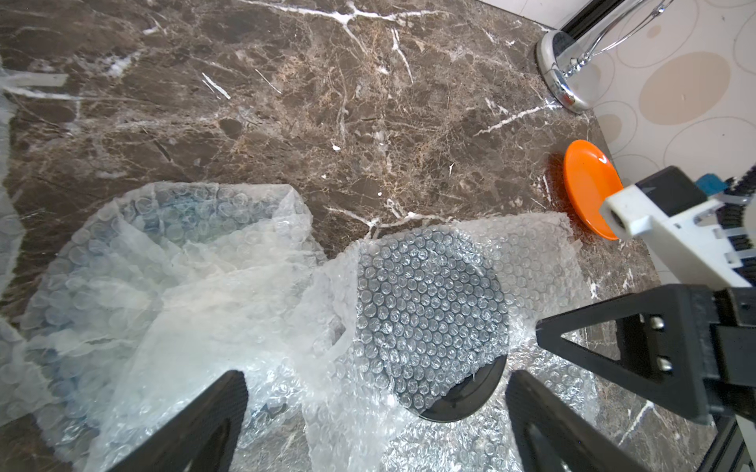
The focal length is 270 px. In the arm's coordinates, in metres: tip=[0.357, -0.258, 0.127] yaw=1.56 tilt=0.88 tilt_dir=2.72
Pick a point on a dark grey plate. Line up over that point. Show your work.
Dark grey plate: at (461, 404)
Going straight down, the gripper lands at: (318, 361)
Gap right in the picture ≈ 0.120 m
Gap up in the picture ≈ -0.036 m
Picture right, in the arm's axes = (cos(yaw), sin(yaw)) = (cos(1.56), sin(1.56)) = (0.011, 1.000)
Picture up, in the arm's axes = (-sin(yaw), cos(yaw)) = (-1.000, 0.011)
Move = gap right × picture right + gap up × picture up = 0.120 × (0.011, 1.000) + (-0.036) × (-1.000, 0.011) = (0.037, 0.120) m
Target = tip + move = (0.357, -0.258) + (0.037, 0.120) = (0.394, -0.138) m
Length of the move = √(0.037² + 0.120²) = 0.126 m
Already lined up (within 0.02 m)? 0.126 ≥ 0.02, so no
